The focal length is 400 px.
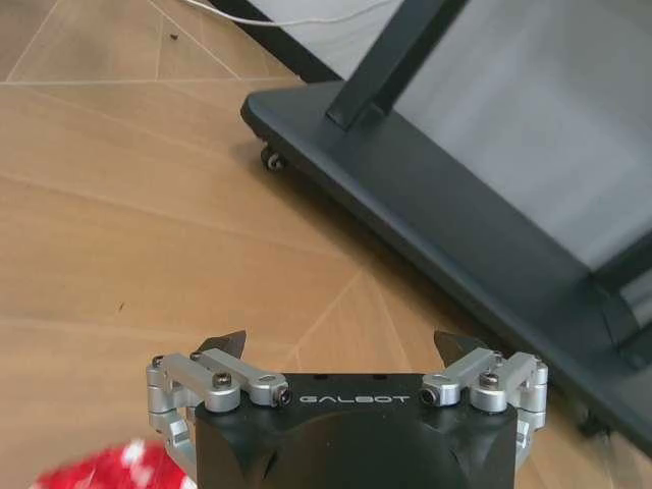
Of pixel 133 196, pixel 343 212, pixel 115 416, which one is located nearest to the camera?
pixel 115 416

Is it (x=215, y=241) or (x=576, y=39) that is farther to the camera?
(x=576, y=39)

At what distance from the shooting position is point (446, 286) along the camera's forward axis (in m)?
0.46

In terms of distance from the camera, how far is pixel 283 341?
1.190ft

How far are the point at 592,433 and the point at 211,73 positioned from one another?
0.78 m

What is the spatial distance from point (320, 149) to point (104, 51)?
34.5 centimetres

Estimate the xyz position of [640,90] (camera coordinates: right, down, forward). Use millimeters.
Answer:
(537, -265, 656)

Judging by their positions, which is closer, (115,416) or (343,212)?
(115,416)

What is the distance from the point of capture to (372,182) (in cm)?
48.6

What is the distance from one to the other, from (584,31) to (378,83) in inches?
16.26

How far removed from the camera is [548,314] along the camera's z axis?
494mm

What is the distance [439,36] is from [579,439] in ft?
2.09

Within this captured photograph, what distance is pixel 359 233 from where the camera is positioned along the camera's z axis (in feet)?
1.85

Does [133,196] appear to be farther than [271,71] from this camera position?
No

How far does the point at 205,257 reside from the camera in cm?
38.5

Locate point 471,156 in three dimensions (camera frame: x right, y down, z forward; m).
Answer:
(0.306, -0.185, 0.797)

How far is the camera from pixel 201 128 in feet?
1.77

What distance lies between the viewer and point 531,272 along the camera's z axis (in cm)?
56.7

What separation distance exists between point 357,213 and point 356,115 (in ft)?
0.55

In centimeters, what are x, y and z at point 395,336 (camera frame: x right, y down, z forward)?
(8.7, 10.1, 45.1)

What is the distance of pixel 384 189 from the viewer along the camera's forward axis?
0.49m

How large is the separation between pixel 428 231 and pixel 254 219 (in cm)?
20.7

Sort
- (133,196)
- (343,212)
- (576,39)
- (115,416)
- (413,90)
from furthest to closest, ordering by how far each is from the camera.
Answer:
1. (413,90)
2. (576,39)
3. (343,212)
4. (133,196)
5. (115,416)
